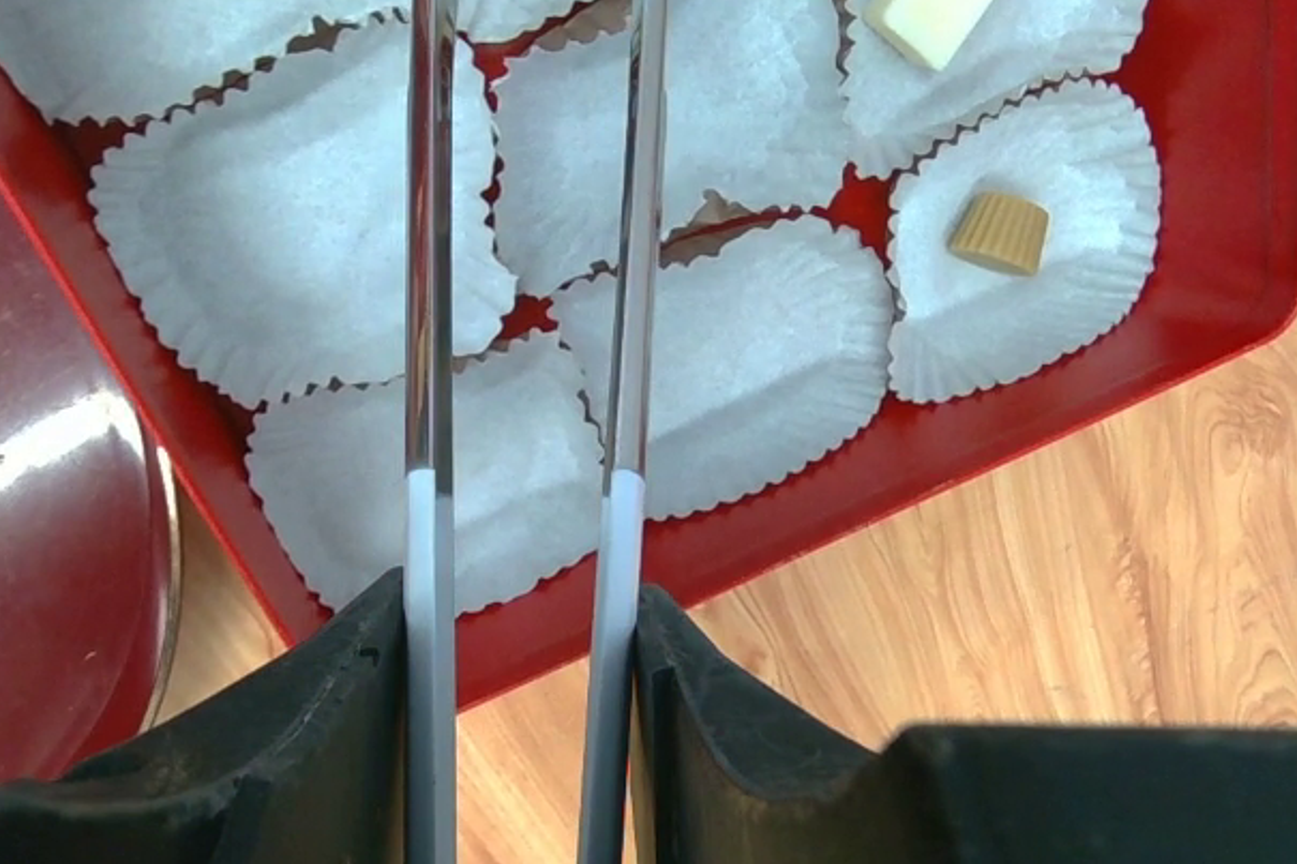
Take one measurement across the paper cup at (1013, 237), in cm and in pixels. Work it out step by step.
Physical size: about 6.6 cm
Opposite edges: (977, 127), (1054, 359)
Size in the image = sqrt((1054 - 977)^2 + (359 - 127)^2) = 244 px
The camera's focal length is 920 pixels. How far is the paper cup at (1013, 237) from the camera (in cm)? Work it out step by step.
Depth = focal length * physical size / size in the image = 920 * 6.6 / 244 = 24.9 cm
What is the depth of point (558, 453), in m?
0.249
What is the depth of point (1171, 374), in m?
0.219
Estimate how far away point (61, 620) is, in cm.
23.8
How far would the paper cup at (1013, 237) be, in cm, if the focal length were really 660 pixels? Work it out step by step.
Depth = focal length * physical size / size in the image = 660 * 6.6 / 244 = 17.9 cm
